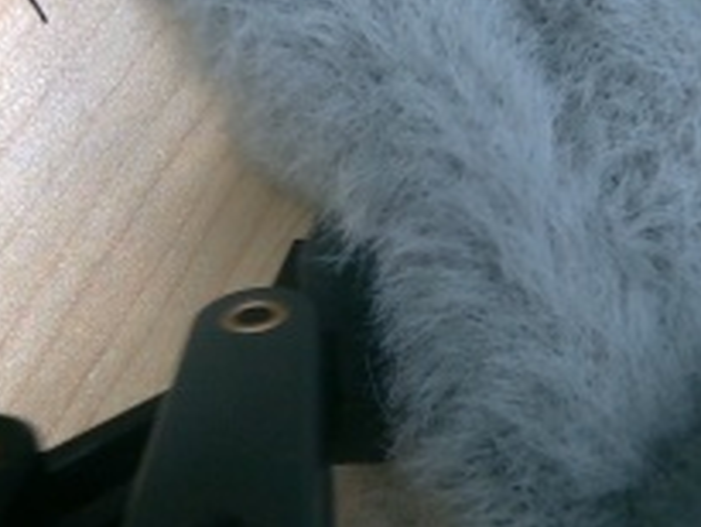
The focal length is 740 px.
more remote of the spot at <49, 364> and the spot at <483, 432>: the spot at <49, 364>
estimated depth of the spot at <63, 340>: 4.0 in
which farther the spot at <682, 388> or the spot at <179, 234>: the spot at <179, 234>
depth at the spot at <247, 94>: 3.6 in
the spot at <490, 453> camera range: 3.0 in
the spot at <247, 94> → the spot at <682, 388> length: 2.4 in
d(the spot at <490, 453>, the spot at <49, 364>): 2.2 in
